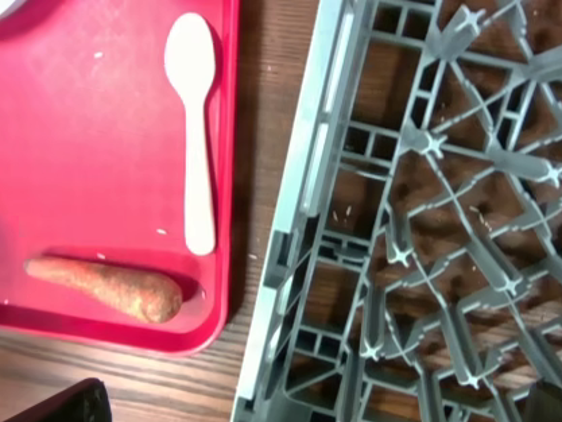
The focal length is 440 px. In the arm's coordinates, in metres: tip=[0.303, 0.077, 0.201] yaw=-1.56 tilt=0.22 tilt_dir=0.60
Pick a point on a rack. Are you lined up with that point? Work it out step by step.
Rack: at (303, 144)
Going straight down, the gripper lands at: (356, 219)
Gap right in the image ≈ -0.020 m
Gap up in the image ≈ 0.051 m
Image right, in the arm's axes = (cos(yaw), sin(yaw)) = (cos(-1.56), sin(-1.56)) = (0.011, -1.000)
Image up, in the arm's axes = (-sin(yaw), cos(yaw)) = (1.000, 0.011)
Move = gap right * image right + gap up * image up = -0.020 * (0.011, -1.000) + 0.051 * (1.000, 0.011) = (0.051, 0.021) m
Target = tip + move = (0.303, 0.077) + (0.051, 0.021) = (0.354, 0.098) m
Length of the move = sqrt(0.051^2 + 0.021^2) = 0.055 m
Lined up (within 0.02 m)? 0.055 >= 0.02, so no
